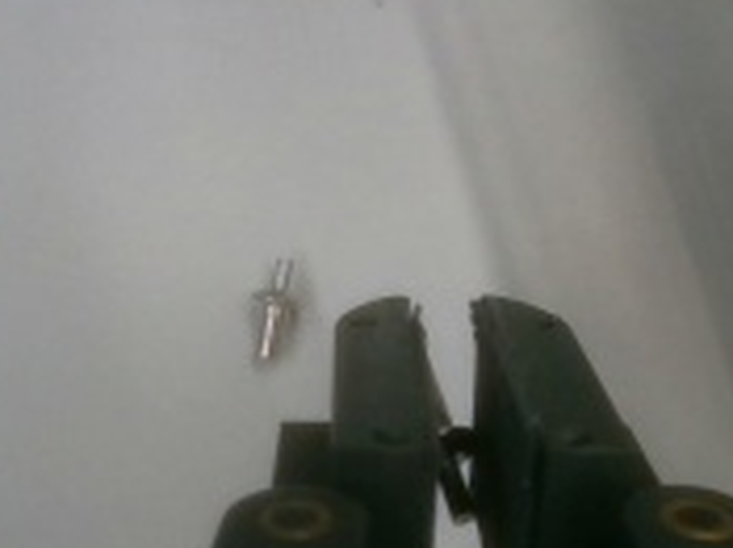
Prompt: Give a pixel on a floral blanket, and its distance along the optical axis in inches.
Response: I don't see a floral blanket.

